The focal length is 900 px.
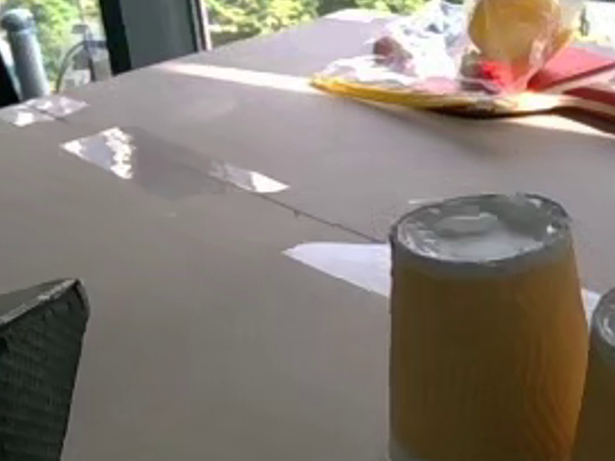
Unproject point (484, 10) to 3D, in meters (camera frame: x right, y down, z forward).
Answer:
(0.127, -0.157, 0.641)

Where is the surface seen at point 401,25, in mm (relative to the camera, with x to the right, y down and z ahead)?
(78, -169, 747)

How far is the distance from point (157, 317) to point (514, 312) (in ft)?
0.685

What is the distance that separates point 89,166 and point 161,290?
215 millimetres

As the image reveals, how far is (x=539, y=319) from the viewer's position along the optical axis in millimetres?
253

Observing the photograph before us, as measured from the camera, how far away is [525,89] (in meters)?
0.628

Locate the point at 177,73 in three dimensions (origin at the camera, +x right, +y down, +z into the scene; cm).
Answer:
(-11.8, -14.3, 82.8)

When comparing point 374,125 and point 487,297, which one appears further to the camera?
point 374,125

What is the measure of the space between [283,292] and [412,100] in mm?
281

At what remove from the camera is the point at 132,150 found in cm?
65.0

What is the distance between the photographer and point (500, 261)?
0.820 ft

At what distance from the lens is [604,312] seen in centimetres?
22.2

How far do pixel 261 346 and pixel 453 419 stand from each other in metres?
0.134

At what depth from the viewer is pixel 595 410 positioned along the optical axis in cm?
21.8

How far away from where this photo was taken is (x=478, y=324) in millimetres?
251

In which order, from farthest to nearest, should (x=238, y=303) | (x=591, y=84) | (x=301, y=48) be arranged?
(x=301, y=48), (x=591, y=84), (x=238, y=303)

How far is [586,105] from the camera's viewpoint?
59.9cm

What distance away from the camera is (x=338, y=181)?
0.546 meters

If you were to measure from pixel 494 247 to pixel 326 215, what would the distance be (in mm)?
250

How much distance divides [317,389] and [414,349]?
3.64 inches

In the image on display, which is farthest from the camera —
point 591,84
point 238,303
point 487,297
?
point 591,84

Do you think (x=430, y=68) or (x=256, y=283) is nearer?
(x=256, y=283)

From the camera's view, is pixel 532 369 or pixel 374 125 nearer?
pixel 532 369
